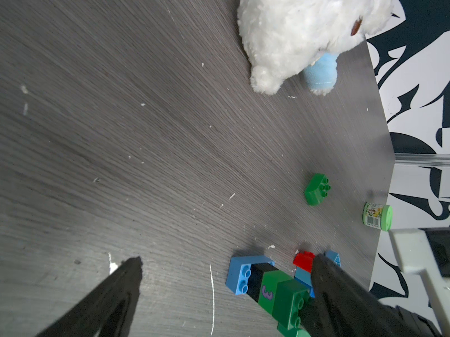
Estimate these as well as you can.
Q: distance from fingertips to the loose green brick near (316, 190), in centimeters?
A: 26.9 cm
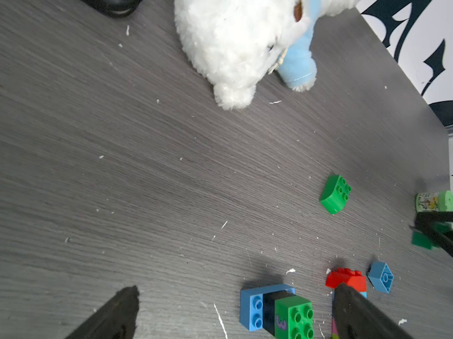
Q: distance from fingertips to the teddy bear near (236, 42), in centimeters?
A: 17.9 cm
